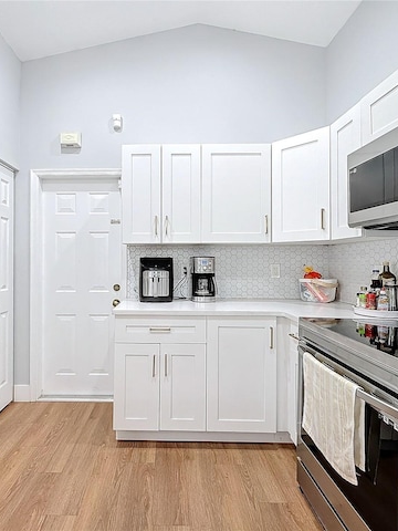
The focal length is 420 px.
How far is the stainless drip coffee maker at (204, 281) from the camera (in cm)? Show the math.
Edges: (202, 256), (203, 301)
Real size ≈ 35.3 cm
Size in pixels = √((203 - 202)² + (301 - 256)²) = 45 px
Distance = focal length · real size / size in pixels = 420 · 35.3 / 45 = 329.5 cm
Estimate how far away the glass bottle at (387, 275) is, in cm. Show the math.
Edges: (387, 261), (387, 286)
Real size ≈ 14.6 cm
Size in pixels = 286 - 261 = 25 px
Distance = focal length · real size / size in pixels = 420 · 14.6 / 25 = 245.3 cm
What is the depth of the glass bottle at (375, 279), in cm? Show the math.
Edges: (374, 268), (375, 290)
Real size ≈ 12.8 cm
Size in pixels = √((375 - 374)² + (290 - 268)²) = 22 px
Distance = focal length · real size / size in pixels = 420 · 12.8 / 22 = 244.4 cm
